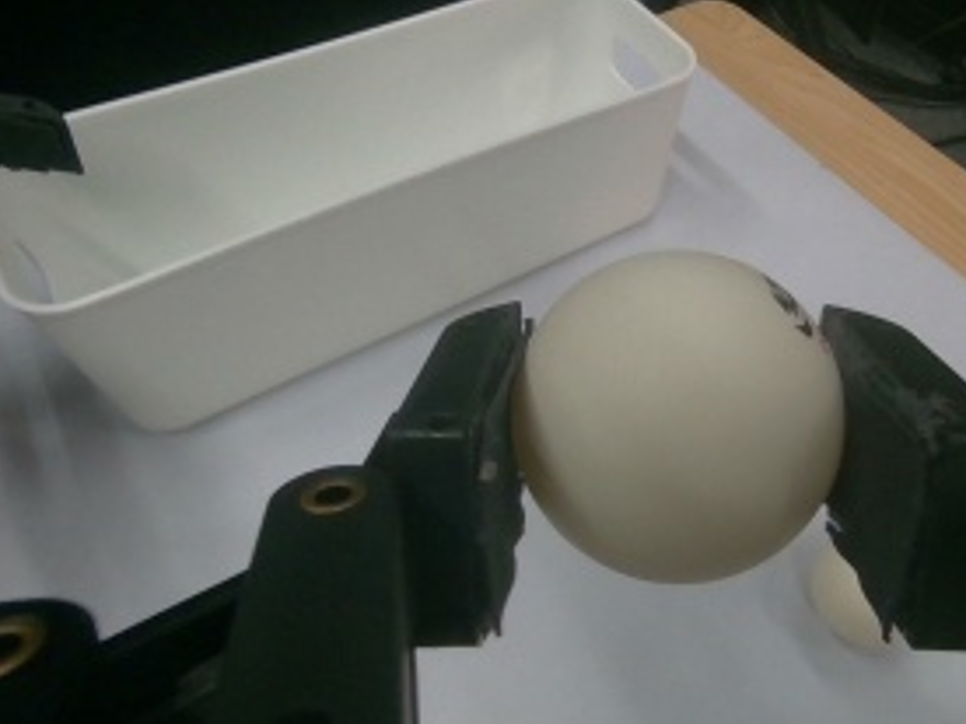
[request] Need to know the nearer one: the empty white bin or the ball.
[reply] the ball
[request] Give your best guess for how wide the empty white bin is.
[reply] 12.5 cm
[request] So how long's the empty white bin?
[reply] 27.5 cm
